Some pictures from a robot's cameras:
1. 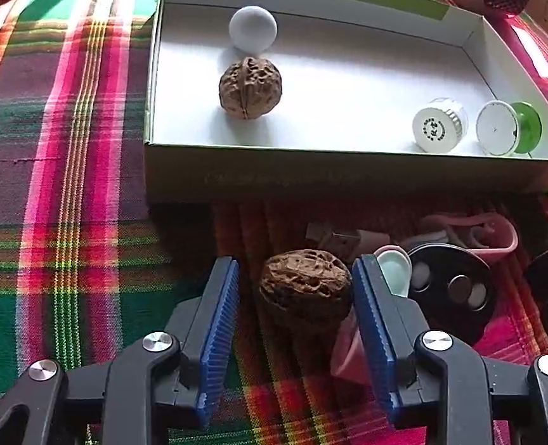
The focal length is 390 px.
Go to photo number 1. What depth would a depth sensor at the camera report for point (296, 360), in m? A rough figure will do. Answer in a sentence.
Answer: The distance from the camera to point (296, 360) comes out to 0.13 metres.
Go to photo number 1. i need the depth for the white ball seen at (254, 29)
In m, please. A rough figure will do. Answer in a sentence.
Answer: From where the picture was taken, the white ball seen at (254, 29) is about 0.19 metres away.
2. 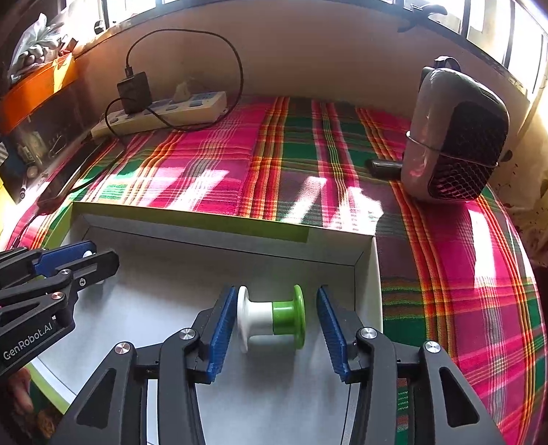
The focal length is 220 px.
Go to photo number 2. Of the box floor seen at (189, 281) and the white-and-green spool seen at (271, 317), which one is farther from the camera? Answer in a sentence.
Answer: Measured from the camera, the farther of the white-and-green spool seen at (271, 317) and the box floor seen at (189, 281) is the box floor.
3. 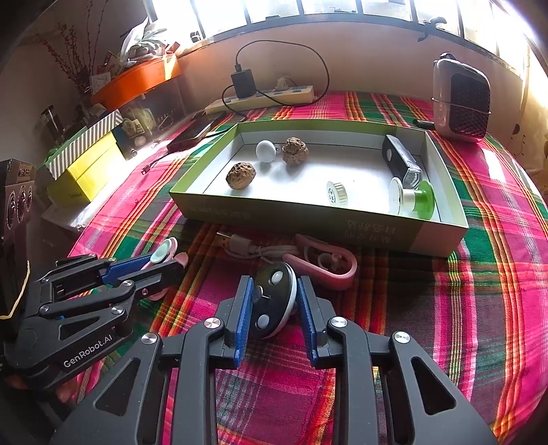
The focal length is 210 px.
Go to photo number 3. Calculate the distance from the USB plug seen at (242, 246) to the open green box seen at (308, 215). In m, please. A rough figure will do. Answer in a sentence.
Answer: As the crow flies, the USB plug seen at (242, 246) to the open green box seen at (308, 215) is 0.05 metres.
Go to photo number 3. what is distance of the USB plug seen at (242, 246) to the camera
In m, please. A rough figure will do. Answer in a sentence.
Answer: Along the camera's viewing axis, the USB plug seen at (242, 246) is 0.15 metres out.
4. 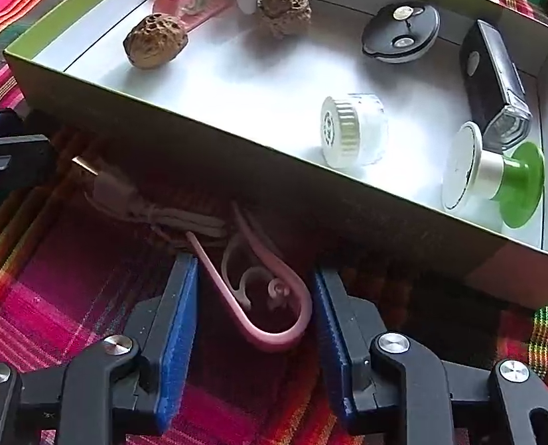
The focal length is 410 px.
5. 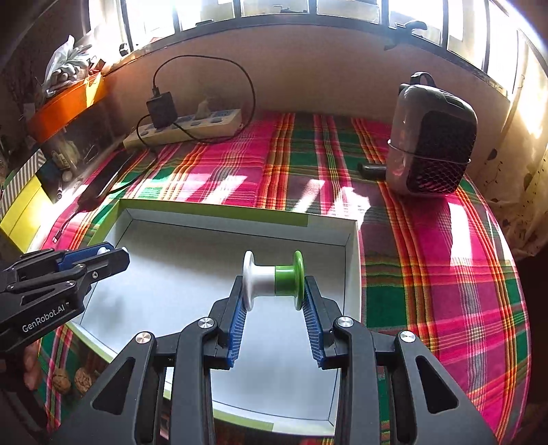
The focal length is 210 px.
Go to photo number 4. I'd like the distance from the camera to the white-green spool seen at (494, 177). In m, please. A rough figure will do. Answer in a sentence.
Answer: The distance from the camera to the white-green spool seen at (494, 177) is 0.13 metres.
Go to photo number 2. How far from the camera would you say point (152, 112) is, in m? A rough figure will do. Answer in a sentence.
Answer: The distance between the lens and point (152, 112) is 0.27 metres.
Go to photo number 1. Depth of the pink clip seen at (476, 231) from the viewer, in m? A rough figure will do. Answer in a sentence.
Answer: The distance from the camera to the pink clip seen at (476, 231) comes out to 0.16 metres.
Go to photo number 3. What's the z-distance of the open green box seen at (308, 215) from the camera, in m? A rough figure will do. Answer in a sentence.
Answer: The z-distance from the camera to the open green box seen at (308, 215) is 0.14 metres.
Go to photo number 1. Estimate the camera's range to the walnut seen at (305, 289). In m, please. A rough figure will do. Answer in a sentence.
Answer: From where the picture was taken, the walnut seen at (305, 289) is about 0.12 metres away.
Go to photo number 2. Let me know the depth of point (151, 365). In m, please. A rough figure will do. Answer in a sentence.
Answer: In camera coordinates, point (151, 365) has a depth of 0.06 metres.
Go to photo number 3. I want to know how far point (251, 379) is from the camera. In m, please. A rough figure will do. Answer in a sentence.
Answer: The camera sees point (251, 379) at a depth of 0.10 metres.
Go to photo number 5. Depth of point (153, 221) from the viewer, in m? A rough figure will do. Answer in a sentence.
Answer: From where the picture was taken, point (153, 221) is about 0.21 metres away.
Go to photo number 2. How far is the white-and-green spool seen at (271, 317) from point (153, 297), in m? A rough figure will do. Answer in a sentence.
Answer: The straight-line distance between the white-and-green spool seen at (271, 317) and point (153, 297) is 0.08 metres.
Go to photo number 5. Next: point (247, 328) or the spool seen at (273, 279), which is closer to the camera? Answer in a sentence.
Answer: Looking at point (247, 328) and the spool seen at (273, 279), what sits nearer the lens is the spool seen at (273, 279).
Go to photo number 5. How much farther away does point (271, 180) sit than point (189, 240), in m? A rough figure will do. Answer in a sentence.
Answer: From the viewpoint, point (271, 180) is farther than point (189, 240) by approximately 0.05 metres.
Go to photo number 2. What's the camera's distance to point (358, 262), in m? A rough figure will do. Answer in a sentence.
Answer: Point (358, 262) has a depth from the camera of 0.13 metres.
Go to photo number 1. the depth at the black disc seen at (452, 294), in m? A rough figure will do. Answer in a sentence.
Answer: The camera is separated from the black disc seen at (452, 294) by 0.14 metres.
